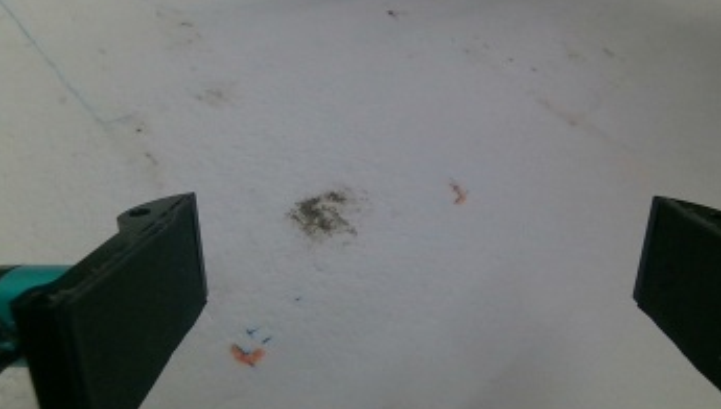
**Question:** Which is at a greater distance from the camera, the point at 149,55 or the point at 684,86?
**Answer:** The point at 684,86.

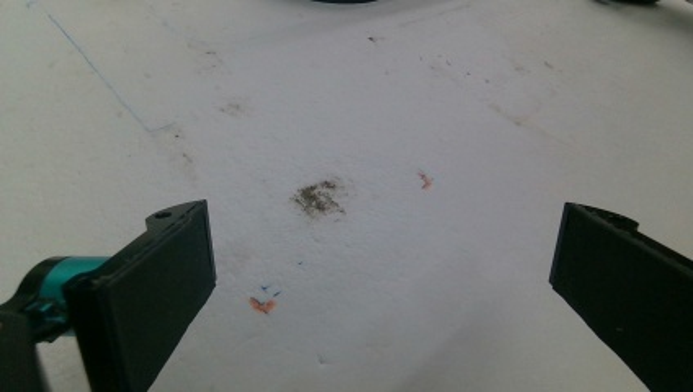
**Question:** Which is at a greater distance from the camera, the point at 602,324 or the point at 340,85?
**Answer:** The point at 340,85.

